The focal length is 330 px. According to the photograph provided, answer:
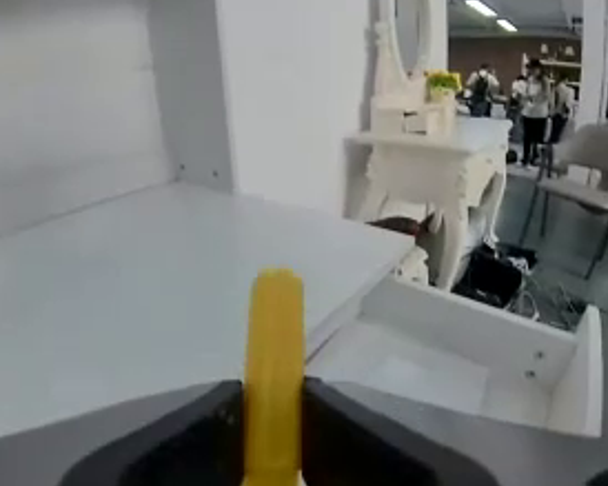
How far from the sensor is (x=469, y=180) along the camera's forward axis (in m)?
1.122

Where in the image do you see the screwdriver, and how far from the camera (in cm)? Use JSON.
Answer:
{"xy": [271, 422], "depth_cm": 10.4}

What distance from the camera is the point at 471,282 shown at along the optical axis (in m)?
1.733

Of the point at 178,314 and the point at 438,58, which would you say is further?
the point at 438,58

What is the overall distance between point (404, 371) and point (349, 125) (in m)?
1.108

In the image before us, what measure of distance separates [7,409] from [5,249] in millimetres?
380

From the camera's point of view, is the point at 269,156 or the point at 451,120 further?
the point at 451,120

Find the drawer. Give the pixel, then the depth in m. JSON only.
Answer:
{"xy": [551, 362], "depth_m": 0.356}

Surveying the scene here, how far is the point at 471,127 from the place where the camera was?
4.944 feet

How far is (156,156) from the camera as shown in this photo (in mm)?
733

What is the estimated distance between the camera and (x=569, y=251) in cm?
232.6

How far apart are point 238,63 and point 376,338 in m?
0.766

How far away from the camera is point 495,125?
1.615 metres

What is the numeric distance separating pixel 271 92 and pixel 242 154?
0.703 feet

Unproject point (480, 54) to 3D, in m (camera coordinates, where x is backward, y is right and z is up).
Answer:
(-5.108, 3.172, 3.239)

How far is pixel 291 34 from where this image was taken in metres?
0.930

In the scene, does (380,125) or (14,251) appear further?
(380,125)

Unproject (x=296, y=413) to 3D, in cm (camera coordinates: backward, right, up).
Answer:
(-10.6, -0.2, -5.7)

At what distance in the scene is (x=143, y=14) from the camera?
606 mm
